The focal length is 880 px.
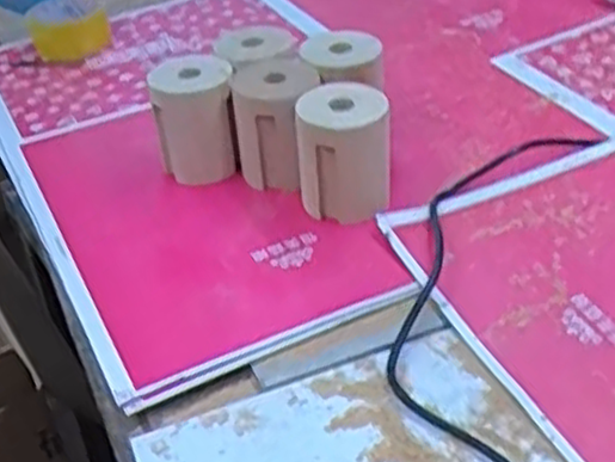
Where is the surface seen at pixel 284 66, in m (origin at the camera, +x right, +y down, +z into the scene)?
(-0.021, -0.153, 0.822)

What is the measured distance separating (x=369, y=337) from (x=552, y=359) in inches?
5.36

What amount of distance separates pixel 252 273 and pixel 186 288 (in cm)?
5.6

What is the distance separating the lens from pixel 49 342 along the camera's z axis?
125.0 cm

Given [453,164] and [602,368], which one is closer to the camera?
[602,368]

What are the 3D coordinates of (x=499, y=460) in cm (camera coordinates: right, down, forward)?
(12.6, 15.0, 57.7)

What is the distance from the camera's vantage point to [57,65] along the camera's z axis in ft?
3.661

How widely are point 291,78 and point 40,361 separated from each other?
25.49 inches

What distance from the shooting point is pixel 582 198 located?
2.560ft

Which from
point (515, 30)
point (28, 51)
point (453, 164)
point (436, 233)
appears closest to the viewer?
point (436, 233)

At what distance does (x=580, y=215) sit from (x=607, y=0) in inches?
16.11

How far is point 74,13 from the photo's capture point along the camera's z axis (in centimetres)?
115.9

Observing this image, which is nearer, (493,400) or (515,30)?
(493,400)

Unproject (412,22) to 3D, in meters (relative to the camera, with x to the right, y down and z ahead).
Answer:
(0.130, -0.258, 1.091)

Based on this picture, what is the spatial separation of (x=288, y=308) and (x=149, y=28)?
58.8cm

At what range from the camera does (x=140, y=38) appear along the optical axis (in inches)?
45.34

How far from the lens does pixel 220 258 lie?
760 mm

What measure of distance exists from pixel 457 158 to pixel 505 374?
272 mm

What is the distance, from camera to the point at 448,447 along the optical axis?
0.590 m

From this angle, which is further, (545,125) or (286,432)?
(545,125)

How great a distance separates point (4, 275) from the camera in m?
1.228

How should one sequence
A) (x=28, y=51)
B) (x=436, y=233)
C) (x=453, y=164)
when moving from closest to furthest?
1. (x=436, y=233)
2. (x=453, y=164)
3. (x=28, y=51)

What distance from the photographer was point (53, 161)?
3.067 feet
